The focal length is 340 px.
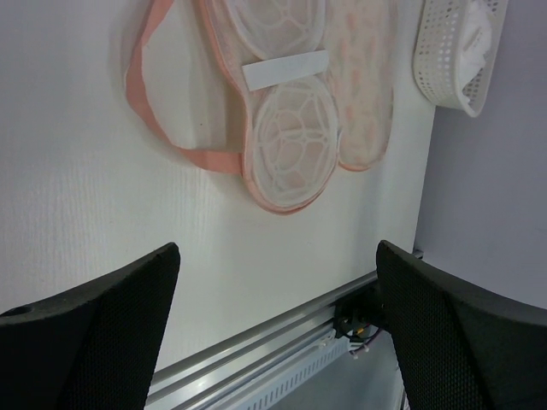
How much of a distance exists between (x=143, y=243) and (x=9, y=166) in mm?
109

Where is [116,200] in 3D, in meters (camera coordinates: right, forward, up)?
(-0.127, 0.262, 0.005)

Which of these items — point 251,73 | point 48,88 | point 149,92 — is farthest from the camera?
point 251,73

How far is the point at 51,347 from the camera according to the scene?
6.7cm

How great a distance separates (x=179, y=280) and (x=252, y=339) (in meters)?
0.15

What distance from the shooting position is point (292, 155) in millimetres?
401

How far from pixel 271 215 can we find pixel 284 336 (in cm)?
18.3

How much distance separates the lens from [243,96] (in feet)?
0.97

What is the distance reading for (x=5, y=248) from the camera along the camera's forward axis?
8.47 inches

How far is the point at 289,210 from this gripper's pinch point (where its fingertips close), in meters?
0.23

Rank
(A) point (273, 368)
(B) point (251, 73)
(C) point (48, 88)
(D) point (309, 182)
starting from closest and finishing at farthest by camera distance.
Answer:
(C) point (48, 88)
(B) point (251, 73)
(D) point (309, 182)
(A) point (273, 368)

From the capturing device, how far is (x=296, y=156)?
40.4 cm

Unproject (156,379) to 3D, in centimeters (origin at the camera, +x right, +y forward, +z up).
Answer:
(-11.8, 32.1, -16.8)

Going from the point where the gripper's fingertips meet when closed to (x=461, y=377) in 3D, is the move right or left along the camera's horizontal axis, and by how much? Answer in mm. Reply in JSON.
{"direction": "right", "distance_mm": 45}

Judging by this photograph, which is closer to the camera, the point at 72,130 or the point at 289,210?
the point at 72,130

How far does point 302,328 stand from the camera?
0.49 meters

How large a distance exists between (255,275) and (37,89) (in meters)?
0.28

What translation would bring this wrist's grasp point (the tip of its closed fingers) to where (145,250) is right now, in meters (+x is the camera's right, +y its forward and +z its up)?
(-0.113, 0.139, -0.020)

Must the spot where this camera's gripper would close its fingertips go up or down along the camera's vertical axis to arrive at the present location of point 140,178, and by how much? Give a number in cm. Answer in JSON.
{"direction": "up", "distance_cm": 4.2}

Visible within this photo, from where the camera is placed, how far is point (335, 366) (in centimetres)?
60.0

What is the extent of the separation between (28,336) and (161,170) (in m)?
0.24

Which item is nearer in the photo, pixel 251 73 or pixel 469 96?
pixel 251 73

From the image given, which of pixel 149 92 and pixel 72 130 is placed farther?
pixel 149 92

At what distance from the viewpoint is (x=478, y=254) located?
763 millimetres

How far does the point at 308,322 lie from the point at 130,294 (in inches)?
17.28

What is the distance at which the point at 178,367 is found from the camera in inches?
13.33

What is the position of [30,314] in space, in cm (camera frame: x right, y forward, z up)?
(-5.4, 7.3, -2.4)
